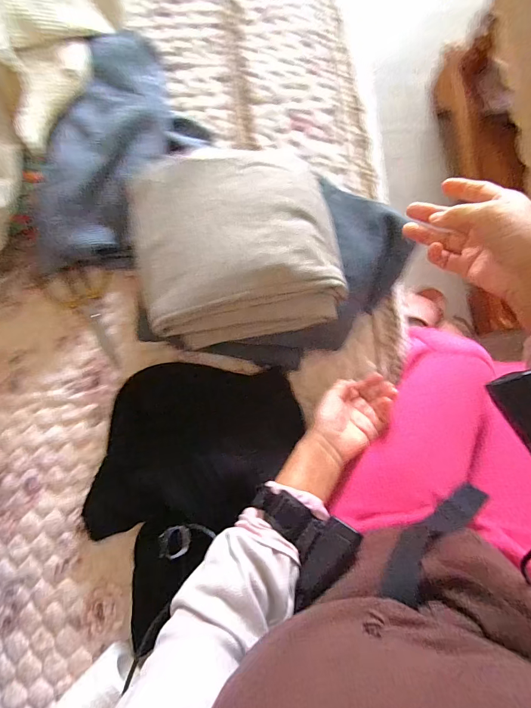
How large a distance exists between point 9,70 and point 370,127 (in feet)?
1.678

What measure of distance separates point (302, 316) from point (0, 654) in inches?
21.08

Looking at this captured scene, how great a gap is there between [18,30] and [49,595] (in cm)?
68.5

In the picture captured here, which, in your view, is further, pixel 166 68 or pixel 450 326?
pixel 450 326

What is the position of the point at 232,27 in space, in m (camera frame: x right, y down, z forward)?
(-0.055, -0.548, 0.609)

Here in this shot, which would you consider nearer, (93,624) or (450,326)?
(93,624)

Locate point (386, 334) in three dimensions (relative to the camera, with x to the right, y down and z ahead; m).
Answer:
(0.172, -0.028, 0.519)

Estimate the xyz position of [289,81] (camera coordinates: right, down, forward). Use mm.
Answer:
(39, -447, 595)

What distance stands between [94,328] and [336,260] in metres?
0.344

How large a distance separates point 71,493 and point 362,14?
2091mm

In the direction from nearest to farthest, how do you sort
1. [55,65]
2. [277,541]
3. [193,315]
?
[277,541]
[193,315]
[55,65]

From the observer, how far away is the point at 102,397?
1.604ft

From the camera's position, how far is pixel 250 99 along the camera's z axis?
0.587 m

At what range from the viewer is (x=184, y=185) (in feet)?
1.441

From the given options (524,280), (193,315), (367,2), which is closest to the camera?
(524,280)

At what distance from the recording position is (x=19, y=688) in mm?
419

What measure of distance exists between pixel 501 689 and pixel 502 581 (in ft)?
0.442

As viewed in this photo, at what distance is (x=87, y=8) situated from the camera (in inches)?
20.32

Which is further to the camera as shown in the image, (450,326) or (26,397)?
(450,326)

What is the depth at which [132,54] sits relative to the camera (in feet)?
1.745

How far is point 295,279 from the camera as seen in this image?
43.1 centimetres

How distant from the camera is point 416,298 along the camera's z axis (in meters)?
0.902

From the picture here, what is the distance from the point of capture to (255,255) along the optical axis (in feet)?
1.359
